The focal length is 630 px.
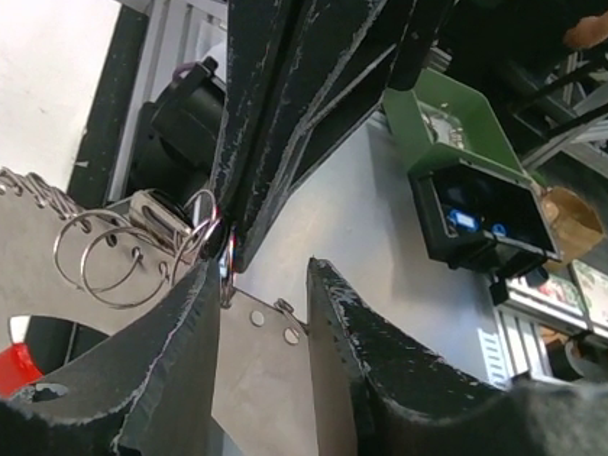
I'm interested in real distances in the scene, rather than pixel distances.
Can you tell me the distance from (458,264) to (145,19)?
0.48 metres

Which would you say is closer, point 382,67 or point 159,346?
point 159,346

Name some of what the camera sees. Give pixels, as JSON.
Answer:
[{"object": "green box", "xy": [440, 126]}, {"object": "keyring", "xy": [31, 255]}]

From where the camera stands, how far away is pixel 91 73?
0.62 metres

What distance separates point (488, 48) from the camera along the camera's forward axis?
79.72 inches

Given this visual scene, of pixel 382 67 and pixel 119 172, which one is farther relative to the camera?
pixel 119 172

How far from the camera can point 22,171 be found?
51.1cm

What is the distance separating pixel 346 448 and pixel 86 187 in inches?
19.95

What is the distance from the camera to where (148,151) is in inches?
21.75

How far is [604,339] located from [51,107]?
78.1cm

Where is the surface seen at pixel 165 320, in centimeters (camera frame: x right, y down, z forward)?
(-2.3, 1.5, 10.3)

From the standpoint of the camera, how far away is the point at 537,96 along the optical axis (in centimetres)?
184.9

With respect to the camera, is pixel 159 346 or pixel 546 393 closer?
pixel 546 393

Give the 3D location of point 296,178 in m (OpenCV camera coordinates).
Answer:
(-0.003, -0.015, 0.188)

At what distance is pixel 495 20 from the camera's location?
6.572 feet

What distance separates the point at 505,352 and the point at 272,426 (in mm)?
654

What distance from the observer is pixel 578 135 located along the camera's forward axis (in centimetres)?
281.5

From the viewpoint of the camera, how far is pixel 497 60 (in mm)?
1983
